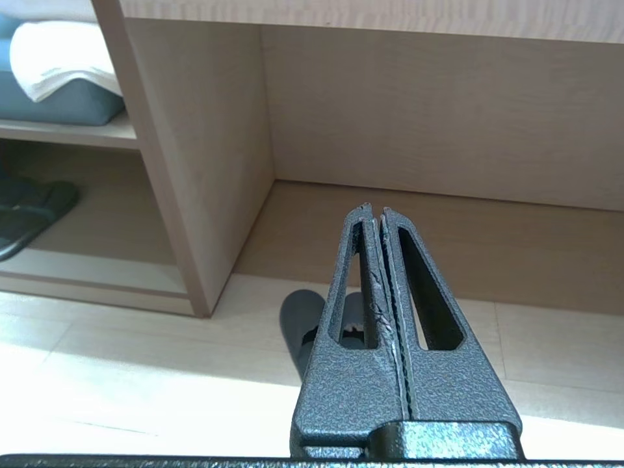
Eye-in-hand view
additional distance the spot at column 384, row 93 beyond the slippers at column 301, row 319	193 millimeters.
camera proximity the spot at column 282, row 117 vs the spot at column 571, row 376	The spot at column 571, row 376.
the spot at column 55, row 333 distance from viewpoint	921 millimeters.
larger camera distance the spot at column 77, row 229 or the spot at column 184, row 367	The spot at column 77, row 229.
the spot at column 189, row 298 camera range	888 millimeters.
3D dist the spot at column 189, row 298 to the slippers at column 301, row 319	236 millimeters.
